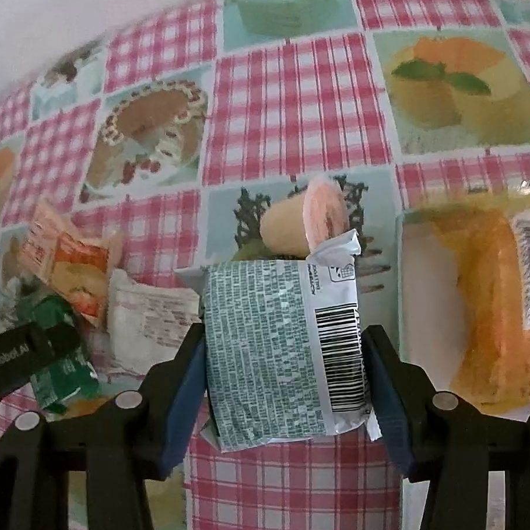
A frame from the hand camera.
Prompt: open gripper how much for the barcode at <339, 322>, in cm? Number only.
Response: 1.1

